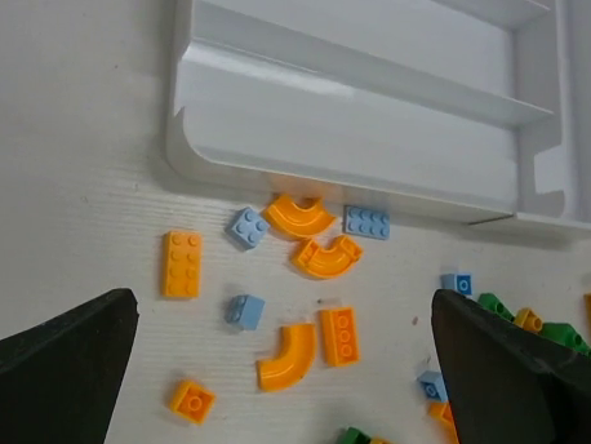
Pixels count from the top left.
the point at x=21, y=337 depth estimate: 10 centimeters
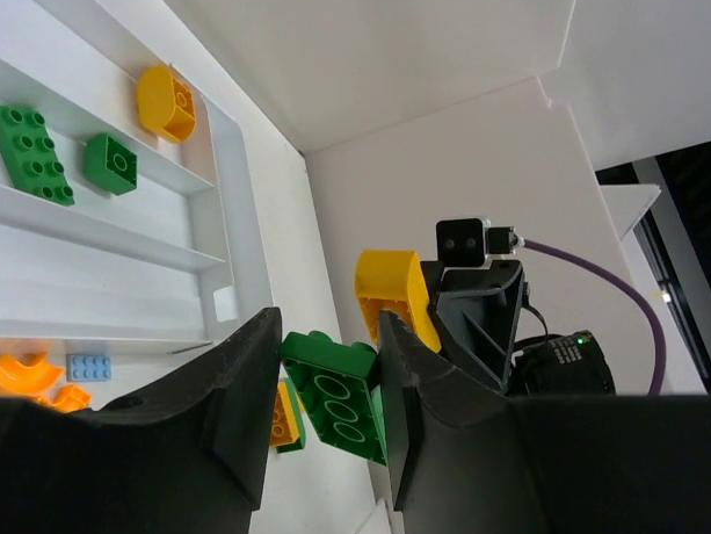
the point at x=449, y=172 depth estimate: 92 centimeters
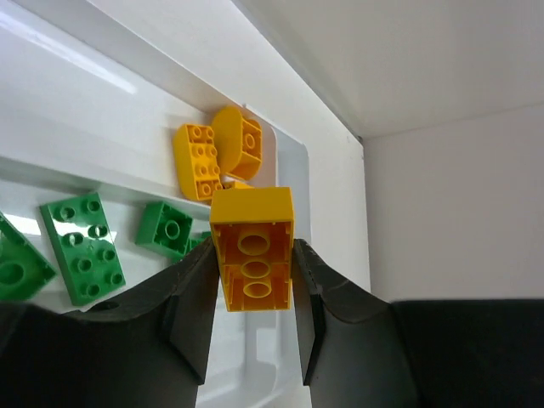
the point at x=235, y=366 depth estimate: 32 centimeters
